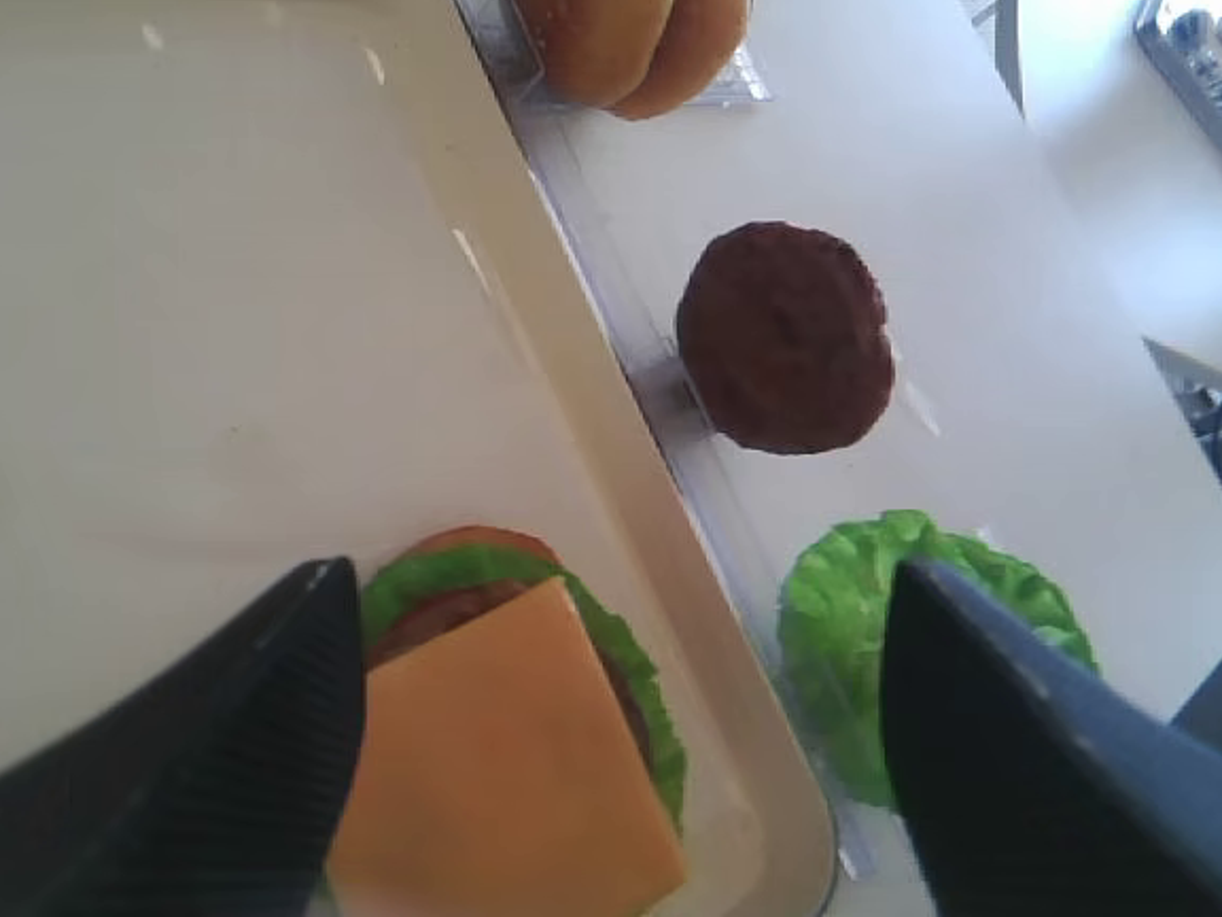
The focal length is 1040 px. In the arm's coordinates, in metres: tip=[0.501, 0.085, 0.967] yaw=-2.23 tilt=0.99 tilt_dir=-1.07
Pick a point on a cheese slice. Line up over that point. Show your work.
Cheese slice: at (503, 799)
Going straight down, the gripper lands at: (220, 788)
Error right in the image ~ 0.056 m
Error up in the image ~ -0.006 m
Image right, in the arm's axes = (cos(yaw), sin(yaw)) = (cos(-2.23), sin(-2.23)) = (-0.612, -0.790)
Image up, in the arm's axes = (-sin(yaw), cos(yaw)) = (0.790, -0.612)
Move = error right * image right + error up * image up = 0.056 * (-0.612, -0.790) + (-0.006) * (0.790, -0.612) = (-0.039, -0.041) m
Goal = tip + move = (0.501, 0.085) + (-0.039, -0.041) = (0.462, 0.044) m
Distance to move = sqrt((-0.039)**2 + (-0.041)**2) = 0.057 m
Lined up already (within 0.02 m)? 0.057 >= 0.02, so no
